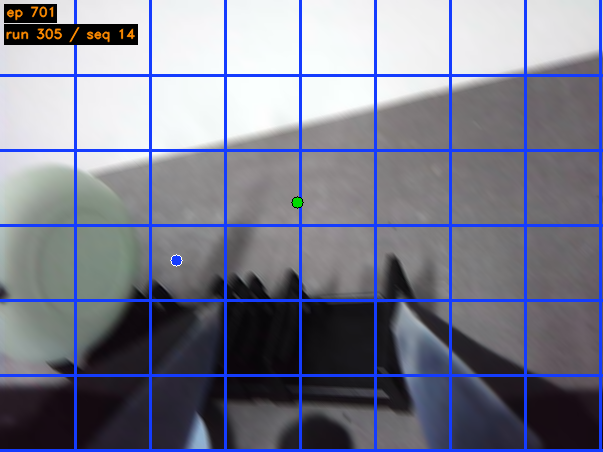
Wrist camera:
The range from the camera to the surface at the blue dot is 0.670 meters.
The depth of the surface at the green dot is 0.653 meters.
